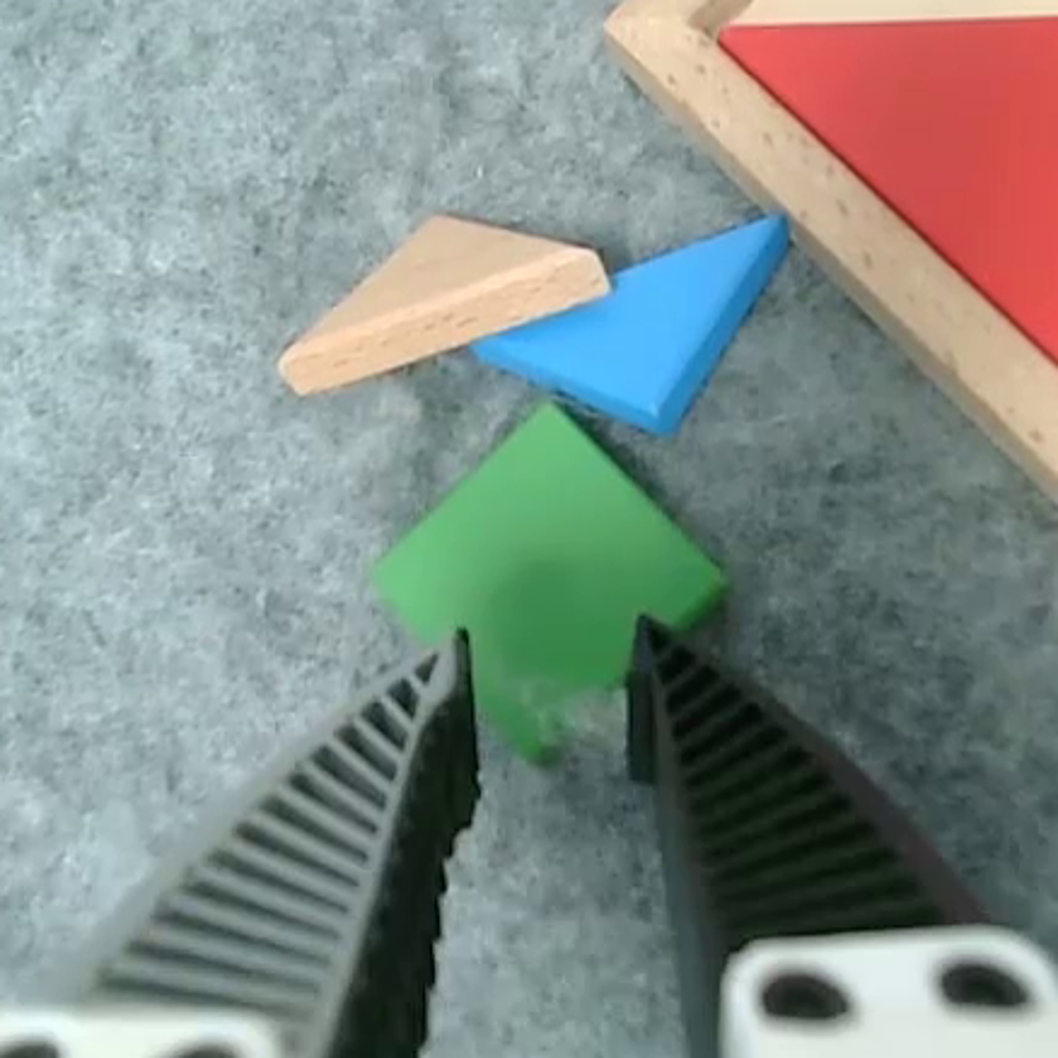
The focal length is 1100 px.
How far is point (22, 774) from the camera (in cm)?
15.5
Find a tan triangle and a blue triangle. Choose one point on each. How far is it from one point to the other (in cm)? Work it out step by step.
Tan triangle: at (443, 305), depth ≈ 13.7 cm
Blue triangle: at (646, 327), depth ≈ 13.6 cm
Offset in the image plane ≈ 2.5 cm
Depth offset = 13.7 - 13.6 = 0.1 cm
Straight-line distance = √(offset in the image plane² + depth offset²) = √(2.5² + 0.1²) = 2.5 cm
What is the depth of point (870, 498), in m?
0.13
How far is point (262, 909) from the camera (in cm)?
8.8
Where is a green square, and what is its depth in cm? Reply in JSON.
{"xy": [549, 559], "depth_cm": 13.4}
